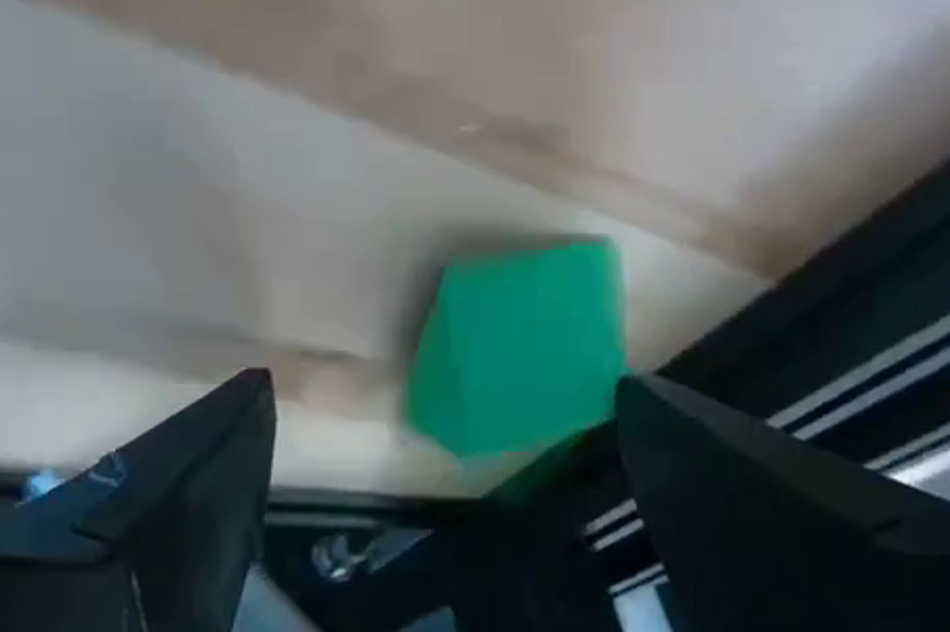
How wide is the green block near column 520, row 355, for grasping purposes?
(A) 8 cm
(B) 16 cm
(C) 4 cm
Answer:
C
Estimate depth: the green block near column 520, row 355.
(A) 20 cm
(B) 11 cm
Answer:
B
